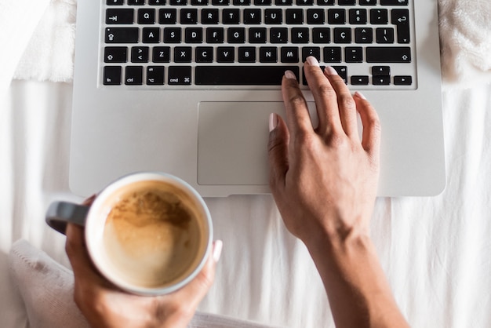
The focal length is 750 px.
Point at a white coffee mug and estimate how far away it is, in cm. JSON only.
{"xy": [143, 231], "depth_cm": 54.0}
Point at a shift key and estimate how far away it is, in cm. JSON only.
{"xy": [388, 55], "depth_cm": 65.4}
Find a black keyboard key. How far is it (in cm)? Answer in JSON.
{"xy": [241, 74], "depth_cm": 65.2}
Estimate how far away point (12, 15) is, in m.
0.622
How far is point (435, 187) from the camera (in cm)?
65.2
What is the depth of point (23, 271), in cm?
65.1
